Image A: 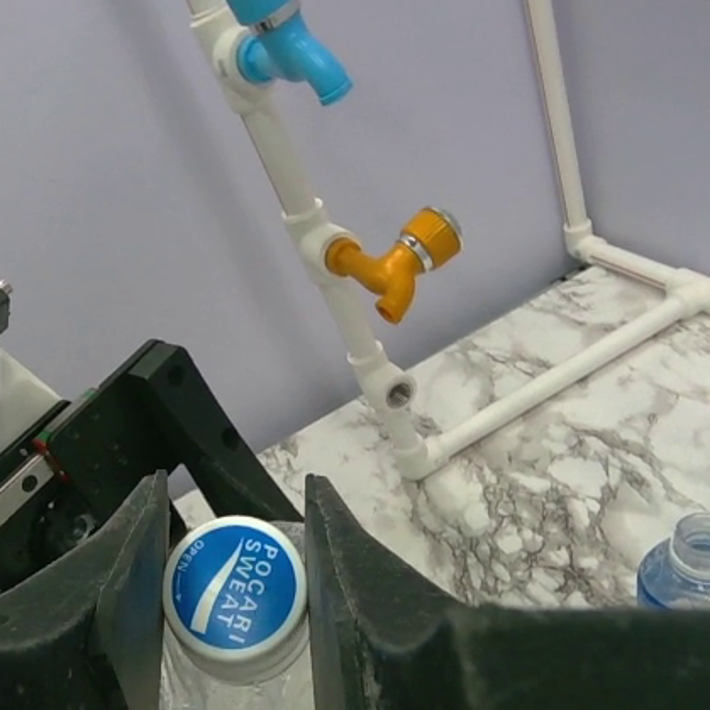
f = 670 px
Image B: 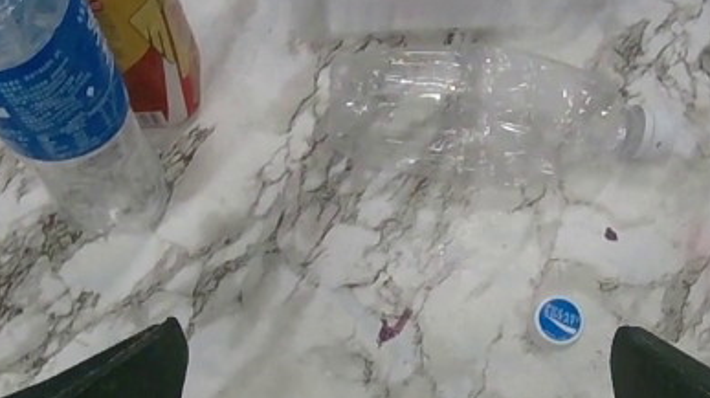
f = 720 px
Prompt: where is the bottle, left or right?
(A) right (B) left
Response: B

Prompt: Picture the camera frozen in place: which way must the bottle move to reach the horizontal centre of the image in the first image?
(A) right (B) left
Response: B

